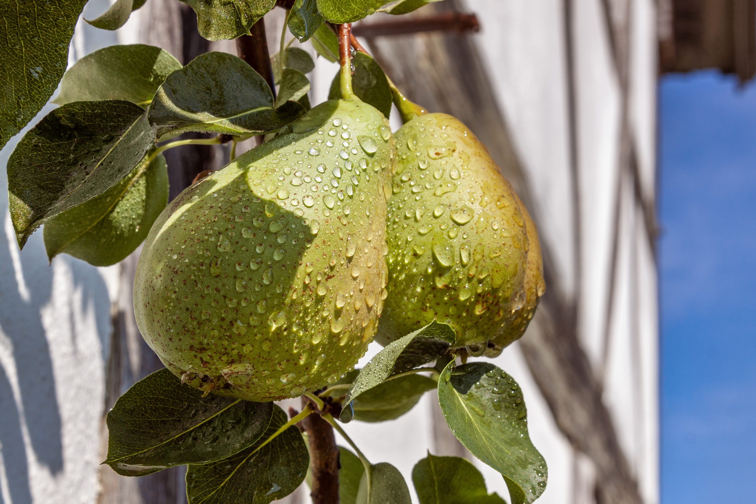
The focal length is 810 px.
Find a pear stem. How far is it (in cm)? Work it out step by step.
Location: (395, 93)
Edges: (349, 33), (415, 116)
Span in pixels = sqrt((415 - 349)^2 + (116 - 33)^2) = 106 px
Actual span: about 3.8 cm
Distance = focal length * actual span / span in pixels = 810 * 3.8 / 106 = 29.0 cm
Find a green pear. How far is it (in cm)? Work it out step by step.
Location: (274, 261)
Edges: (188, 381), (379, 113)
Span in pixels = sqrt((379 - 188)^2 + (381 - 113)^2) = 329 px
Actual span: about 9.0 cm
Distance = focal length * actual span / span in pixels = 810 * 9.0 / 329 = 22.2 cm
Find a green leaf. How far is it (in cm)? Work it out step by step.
Location: (178, 426)
Edges: (108, 432), (270, 417)
Span in pixels = sqrt((270 - 108)^2 + (432 - 417)^2) = 163 px
Actual span: about 4.8 cm
Distance = focal length * actual span / span in pixels = 810 * 4.8 / 163 = 23.9 cm
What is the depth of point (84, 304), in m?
0.352
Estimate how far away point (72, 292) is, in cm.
34.5
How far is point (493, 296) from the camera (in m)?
0.252
